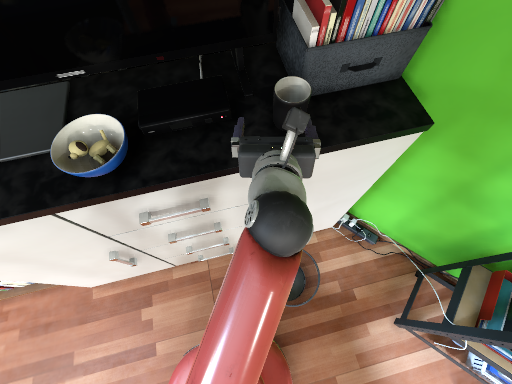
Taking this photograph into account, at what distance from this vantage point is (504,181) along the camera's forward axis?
0.74m

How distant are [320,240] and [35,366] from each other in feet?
5.26

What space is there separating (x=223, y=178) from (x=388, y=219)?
1.05 metres

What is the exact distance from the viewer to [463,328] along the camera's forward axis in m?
0.83

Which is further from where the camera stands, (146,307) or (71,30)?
(146,307)

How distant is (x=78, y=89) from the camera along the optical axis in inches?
25.74

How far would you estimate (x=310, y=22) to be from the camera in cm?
47.6

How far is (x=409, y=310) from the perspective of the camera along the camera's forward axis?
47.13 inches

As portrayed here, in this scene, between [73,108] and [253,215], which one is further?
[73,108]

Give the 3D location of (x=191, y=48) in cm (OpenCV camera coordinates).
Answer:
(-14.9, -33.2, 55.9)

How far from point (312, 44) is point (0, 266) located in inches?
42.44

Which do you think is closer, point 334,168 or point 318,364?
point 334,168

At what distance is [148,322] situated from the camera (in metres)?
1.27

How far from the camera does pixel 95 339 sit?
4.078 ft

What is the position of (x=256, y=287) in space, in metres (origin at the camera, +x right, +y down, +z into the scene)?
(0.001, 0.096, 0.243)

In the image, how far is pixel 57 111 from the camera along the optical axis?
23.95 inches

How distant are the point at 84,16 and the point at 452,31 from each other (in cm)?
78.0

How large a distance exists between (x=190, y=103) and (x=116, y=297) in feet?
4.10

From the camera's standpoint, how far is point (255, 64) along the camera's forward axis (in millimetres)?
682

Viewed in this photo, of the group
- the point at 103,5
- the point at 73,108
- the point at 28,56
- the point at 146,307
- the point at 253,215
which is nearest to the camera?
the point at 253,215

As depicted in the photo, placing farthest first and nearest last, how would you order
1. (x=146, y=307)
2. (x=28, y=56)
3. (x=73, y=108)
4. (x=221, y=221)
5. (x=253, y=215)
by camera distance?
(x=146, y=307) > (x=221, y=221) > (x=73, y=108) > (x=28, y=56) > (x=253, y=215)

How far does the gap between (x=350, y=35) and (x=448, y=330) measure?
1.05 metres

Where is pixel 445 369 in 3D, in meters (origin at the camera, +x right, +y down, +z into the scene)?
(0.914, 0.856, 1.165)
